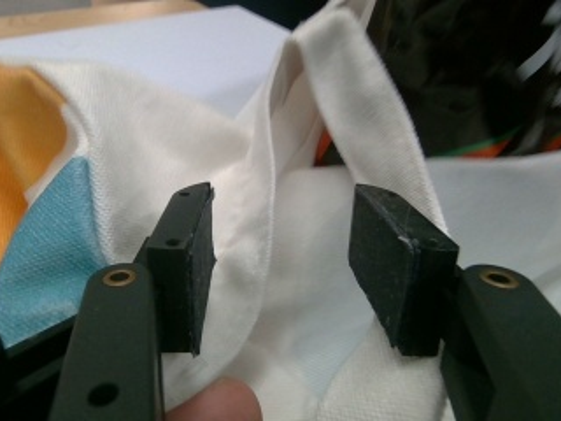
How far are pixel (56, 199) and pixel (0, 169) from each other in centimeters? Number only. 5.9
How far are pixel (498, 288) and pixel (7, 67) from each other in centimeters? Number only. 12.8
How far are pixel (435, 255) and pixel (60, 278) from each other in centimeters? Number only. 8.3
